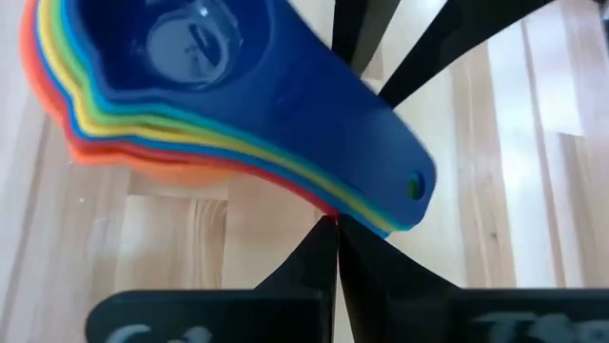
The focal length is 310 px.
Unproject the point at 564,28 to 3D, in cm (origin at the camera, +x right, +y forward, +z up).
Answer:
(20.6, 24.4, 11.7)

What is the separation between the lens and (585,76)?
240 millimetres

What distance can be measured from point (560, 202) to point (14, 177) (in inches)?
11.63

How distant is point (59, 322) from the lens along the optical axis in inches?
4.31

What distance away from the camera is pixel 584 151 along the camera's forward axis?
22.4cm

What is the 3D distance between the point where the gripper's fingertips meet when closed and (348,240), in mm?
25

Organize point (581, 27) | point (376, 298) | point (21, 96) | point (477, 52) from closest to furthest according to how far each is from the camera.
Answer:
1. point (376, 298)
2. point (21, 96)
3. point (477, 52)
4. point (581, 27)

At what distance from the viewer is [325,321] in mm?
39

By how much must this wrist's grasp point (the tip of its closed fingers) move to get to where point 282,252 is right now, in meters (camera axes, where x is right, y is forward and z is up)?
(-0.021, 0.030, -0.016)

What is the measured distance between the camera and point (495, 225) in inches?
7.25

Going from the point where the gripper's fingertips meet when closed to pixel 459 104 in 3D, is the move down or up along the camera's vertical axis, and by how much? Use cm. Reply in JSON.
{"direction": "up", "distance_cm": 6.3}

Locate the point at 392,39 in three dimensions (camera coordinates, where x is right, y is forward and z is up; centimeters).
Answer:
(5.1, 18.4, 8.2)

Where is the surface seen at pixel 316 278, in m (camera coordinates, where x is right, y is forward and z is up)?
(0.002, 0.062, -0.021)

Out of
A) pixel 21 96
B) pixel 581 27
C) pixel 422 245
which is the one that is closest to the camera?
pixel 21 96

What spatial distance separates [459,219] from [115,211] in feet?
0.565

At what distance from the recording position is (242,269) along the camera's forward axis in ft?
0.437

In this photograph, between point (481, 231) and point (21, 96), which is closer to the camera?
point (21, 96)

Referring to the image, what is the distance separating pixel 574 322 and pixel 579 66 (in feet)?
0.958

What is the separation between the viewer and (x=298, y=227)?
0.144 m

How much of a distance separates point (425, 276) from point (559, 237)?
197 millimetres

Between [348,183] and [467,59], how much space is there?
15.5 cm

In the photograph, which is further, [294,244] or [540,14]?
[540,14]

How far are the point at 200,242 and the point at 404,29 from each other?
16.9cm

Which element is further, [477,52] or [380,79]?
[477,52]

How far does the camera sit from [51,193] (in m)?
0.116

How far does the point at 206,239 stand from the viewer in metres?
0.131

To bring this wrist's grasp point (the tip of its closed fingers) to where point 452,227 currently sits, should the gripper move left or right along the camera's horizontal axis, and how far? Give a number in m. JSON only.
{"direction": "right", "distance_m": 0.072}
